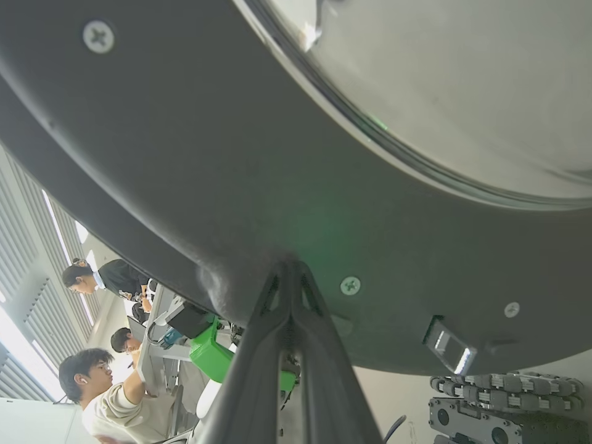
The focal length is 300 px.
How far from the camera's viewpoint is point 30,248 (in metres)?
2.58

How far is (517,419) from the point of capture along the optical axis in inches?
14.20

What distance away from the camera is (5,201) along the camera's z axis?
7.549 feet

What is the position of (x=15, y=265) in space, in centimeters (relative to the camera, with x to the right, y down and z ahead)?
(-244.3, 37.1, 243.8)

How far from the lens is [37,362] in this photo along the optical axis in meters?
2.73

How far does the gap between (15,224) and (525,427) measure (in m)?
3.38

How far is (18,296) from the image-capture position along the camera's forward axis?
2.48 metres

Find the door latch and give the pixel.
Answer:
(449, 347)

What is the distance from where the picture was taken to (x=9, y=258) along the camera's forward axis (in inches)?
93.65

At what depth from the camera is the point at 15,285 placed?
243.6cm

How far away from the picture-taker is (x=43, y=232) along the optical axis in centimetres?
268.8

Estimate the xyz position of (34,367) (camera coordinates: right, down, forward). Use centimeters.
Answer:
(-259.0, 143.4, 268.7)
